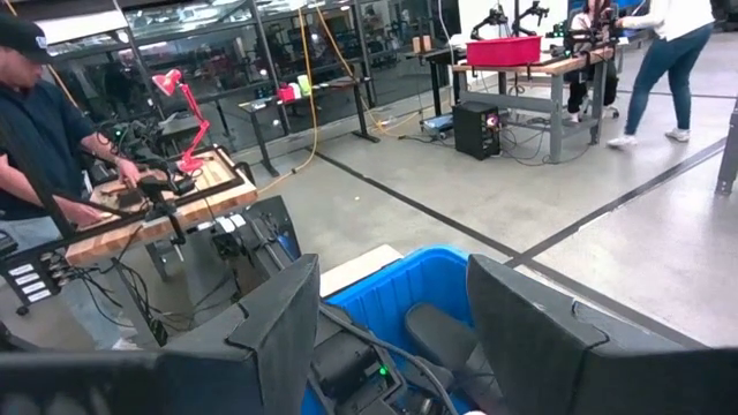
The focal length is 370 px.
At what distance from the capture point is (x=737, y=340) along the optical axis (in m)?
1.519

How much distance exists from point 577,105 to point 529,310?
13.087ft

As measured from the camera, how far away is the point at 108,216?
5.792 feet

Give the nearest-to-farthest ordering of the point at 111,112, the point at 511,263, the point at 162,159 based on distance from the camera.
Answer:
the point at 162,159 < the point at 511,263 < the point at 111,112

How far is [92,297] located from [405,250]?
1.758 meters

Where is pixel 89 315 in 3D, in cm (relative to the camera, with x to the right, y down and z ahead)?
(-129.9, 52.1, 173.8)

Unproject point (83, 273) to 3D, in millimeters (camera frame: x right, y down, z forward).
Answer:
(-1232, 304, 1615)

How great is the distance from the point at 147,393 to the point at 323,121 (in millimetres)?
5641

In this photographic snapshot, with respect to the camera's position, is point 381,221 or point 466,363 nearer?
point 466,363

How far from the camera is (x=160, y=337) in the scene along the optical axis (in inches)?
70.17

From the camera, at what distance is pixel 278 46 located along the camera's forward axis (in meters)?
4.879

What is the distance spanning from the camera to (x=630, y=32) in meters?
3.201

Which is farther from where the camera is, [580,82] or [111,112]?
[111,112]

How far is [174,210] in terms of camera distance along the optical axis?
158.4 centimetres

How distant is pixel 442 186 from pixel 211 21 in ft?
11.925

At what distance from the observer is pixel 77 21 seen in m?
4.270

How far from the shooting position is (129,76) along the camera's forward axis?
175.72 inches
